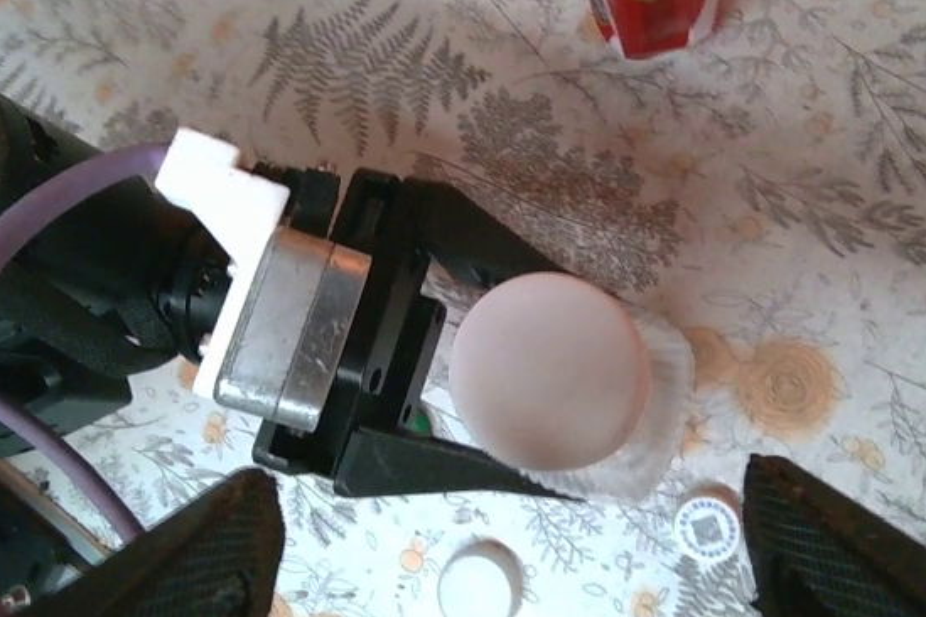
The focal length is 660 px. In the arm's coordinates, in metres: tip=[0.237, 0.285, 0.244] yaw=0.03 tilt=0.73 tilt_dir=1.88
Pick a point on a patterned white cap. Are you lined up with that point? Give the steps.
Patterned white cap: pixel (710, 530)
Where the gripper would land if lowered vertically: (557, 475)
Offset right in the image ≈ 0.027 m
Offset up in the image ≈ -0.005 m
Image right, in the arm's axes = (cos(yaw), sin(yaw)) = (cos(0.03), sin(0.03)) = (1.000, 0.030)
Image up, in the arm's axes = (-sin(yaw), cos(yaw)) = (-0.030, 1.000)
Move = offset right × image right + offset up × image up = 0.027 × (1.000, 0.030) + (-0.005) × (-0.030, 1.000) = (0.027, -0.004) m
Goal = tip + move = (0.237, 0.285) + (0.027, -0.004) = (0.264, 0.281) m
Length of the move = √(0.027² + (-0.004)²) = 0.027 m
Lined up (within 0.02 m)? 0.027 ≥ 0.02, so no
